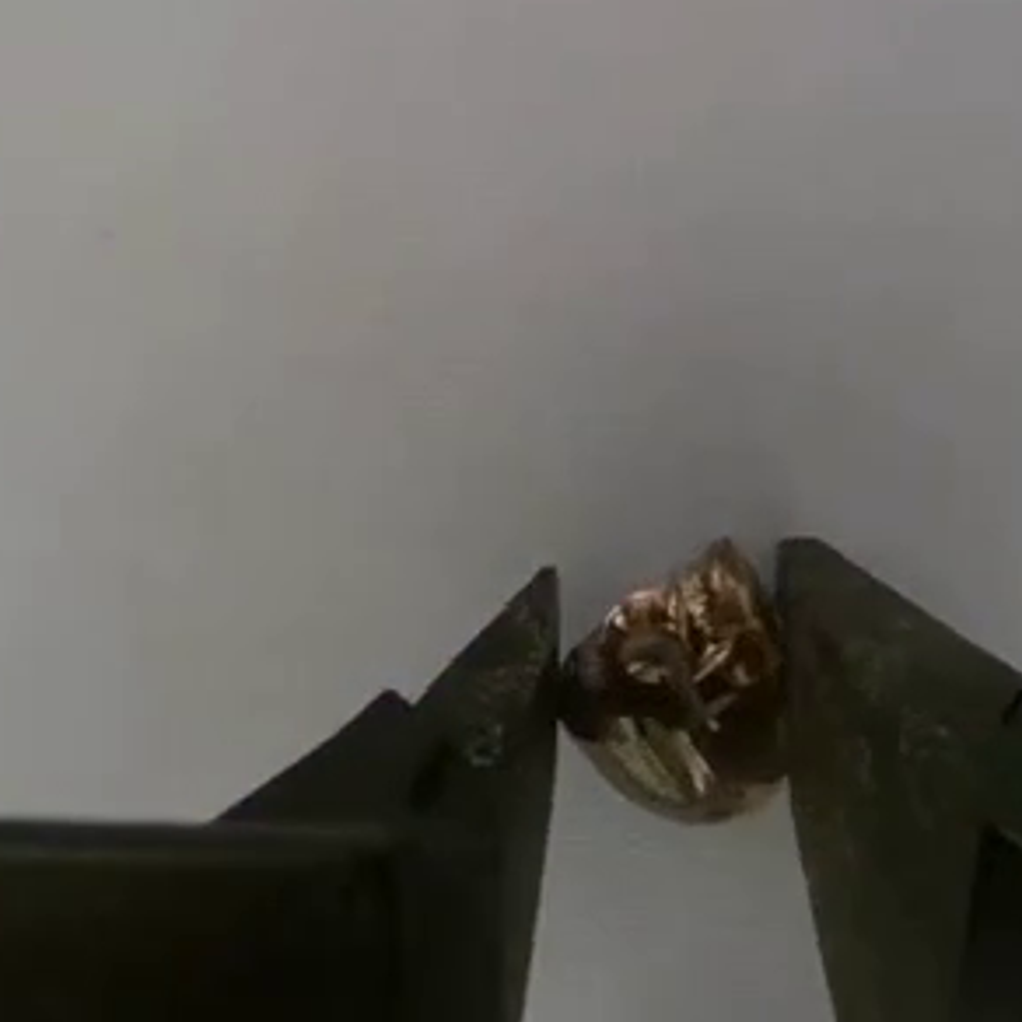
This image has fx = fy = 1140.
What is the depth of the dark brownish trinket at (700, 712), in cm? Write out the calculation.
Physical size ≈ 2.2 cm
Opposite edges: (631, 596), (757, 807)
Size in the image = √((757 - 631)² + (807 - 596)²) = 246 px
Distance from the camera = focal length × physical size / size in the image = 1140 × 2.2 / 246 = 10.2 cm
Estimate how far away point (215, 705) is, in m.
0.115
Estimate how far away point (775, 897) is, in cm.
10.9
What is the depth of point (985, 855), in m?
0.061
